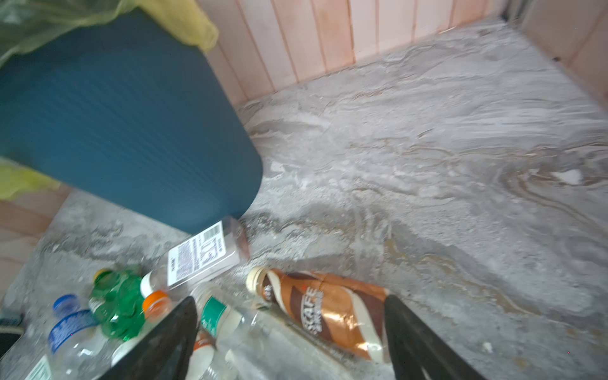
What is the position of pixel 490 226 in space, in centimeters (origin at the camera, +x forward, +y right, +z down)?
(22.8, 21.7, 4.1)

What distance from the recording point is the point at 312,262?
0.914ft

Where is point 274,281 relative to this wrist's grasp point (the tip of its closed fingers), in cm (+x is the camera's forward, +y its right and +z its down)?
(15.0, -1.6, 5.3)

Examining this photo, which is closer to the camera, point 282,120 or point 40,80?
point 40,80

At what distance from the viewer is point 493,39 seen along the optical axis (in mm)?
353

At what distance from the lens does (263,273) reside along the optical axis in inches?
10.19

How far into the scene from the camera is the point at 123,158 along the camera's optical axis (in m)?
0.207

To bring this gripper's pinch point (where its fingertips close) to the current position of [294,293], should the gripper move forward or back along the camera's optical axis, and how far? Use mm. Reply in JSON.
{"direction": "forward", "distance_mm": 123}

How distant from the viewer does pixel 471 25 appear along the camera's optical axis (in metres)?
0.389

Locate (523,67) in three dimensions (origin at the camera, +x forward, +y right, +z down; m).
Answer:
(0.309, 0.341, -0.161)

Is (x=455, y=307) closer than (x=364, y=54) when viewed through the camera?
Yes

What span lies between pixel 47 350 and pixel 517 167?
67.5 cm

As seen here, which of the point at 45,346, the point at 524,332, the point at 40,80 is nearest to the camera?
the point at 40,80

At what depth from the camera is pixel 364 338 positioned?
174 mm

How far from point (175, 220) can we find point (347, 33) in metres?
0.471

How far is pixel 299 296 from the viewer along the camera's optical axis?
0.697ft

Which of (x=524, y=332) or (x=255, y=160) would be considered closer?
(x=524, y=332)

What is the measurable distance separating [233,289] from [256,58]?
1.493ft

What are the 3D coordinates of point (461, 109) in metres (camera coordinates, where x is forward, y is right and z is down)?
(0.310, 0.253, -0.104)

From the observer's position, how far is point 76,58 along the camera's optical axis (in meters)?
0.147

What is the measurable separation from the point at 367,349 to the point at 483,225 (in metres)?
0.180

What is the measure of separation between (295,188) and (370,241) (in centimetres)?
13.7

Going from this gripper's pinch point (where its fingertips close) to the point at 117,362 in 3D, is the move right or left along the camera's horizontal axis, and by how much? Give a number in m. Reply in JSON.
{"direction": "left", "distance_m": 0.045}

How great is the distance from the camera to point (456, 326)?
20.0 centimetres

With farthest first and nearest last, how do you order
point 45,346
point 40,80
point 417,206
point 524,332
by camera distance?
point 45,346, point 417,206, point 524,332, point 40,80

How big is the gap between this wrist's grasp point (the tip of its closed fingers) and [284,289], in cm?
14.5

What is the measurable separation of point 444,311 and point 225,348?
0.249m
